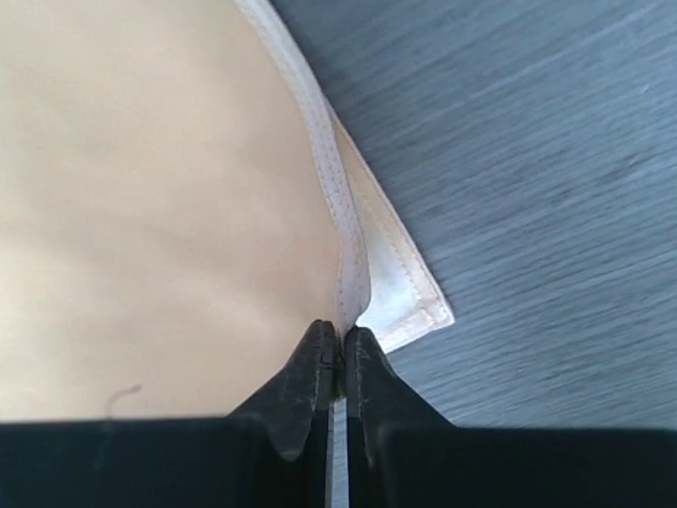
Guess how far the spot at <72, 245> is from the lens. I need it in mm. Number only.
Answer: 194
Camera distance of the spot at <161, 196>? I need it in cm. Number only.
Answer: 18.0
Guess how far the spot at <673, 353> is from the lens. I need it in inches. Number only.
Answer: 7.1
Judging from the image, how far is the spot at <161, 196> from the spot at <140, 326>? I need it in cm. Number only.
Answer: 5.5
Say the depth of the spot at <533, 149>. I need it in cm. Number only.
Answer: 15.7
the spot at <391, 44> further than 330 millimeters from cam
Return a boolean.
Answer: False
